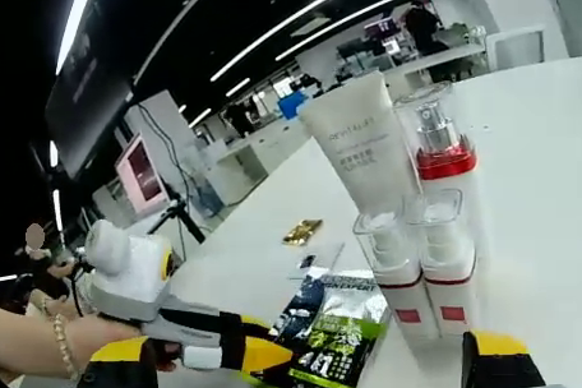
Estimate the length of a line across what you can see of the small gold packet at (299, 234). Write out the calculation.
Physical span ≈ 6.1 cm
Endpoints: (290, 244), (314, 219)
Apparent span = sqrt((314 - 290)^2 + (244 - 219)^2) = 35 px
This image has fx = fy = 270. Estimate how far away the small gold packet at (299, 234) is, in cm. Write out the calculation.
Distance = focal length * physical span / apparent span = 270 * 6.1 / 35 = 47.1 cm
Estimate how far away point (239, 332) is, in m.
0.239
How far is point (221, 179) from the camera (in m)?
3.667
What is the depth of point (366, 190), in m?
0.178
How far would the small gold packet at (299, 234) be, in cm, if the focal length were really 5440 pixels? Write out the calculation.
Distance = focal length * physical span / apparent span = 5440 * 6.1 / 35 = 948.1 cm
